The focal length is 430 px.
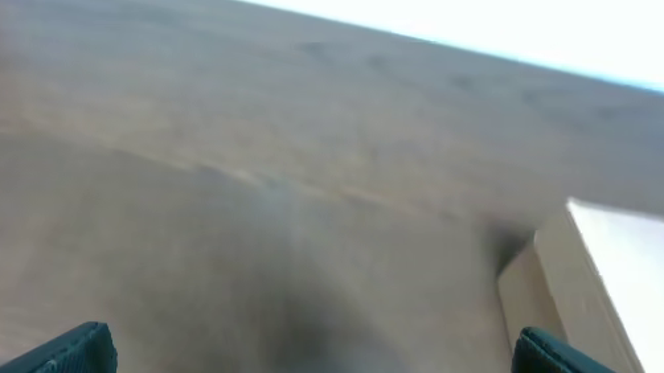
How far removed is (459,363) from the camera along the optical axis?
30.0 centimetres

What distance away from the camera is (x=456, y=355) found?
30.4 cm

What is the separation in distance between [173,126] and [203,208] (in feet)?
0.35

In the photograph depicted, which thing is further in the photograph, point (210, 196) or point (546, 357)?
point (210, 196)

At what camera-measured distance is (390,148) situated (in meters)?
0.45

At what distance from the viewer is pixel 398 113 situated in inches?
19.30

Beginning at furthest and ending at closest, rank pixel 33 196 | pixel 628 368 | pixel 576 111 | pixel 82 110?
pixel 576 111
pixel 82 110
pixel 33 196
pixel 628 368

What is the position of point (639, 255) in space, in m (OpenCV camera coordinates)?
(0.183, 0.041, 0.262)

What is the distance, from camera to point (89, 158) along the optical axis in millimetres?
359

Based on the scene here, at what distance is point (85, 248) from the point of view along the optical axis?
30.2cm

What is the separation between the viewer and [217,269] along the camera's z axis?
312 millimetres

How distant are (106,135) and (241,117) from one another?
12.7 cm

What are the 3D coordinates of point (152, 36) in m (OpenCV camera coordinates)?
(-0.215, -0.179, 0.505)

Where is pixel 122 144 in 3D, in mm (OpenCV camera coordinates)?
(-189, -38, 378)

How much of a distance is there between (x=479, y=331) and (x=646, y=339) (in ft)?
0.38

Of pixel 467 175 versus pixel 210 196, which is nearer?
pixel 210 196

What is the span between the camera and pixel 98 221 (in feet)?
1.04

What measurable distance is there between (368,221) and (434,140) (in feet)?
0.48

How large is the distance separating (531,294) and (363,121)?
0.799 feet

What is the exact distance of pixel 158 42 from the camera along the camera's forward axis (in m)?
0.50

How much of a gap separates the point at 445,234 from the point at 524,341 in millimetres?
292

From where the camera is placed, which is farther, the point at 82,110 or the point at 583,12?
the point at 583,12

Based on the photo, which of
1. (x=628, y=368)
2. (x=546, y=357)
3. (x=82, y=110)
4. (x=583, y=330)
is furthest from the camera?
(x=82, y=110)
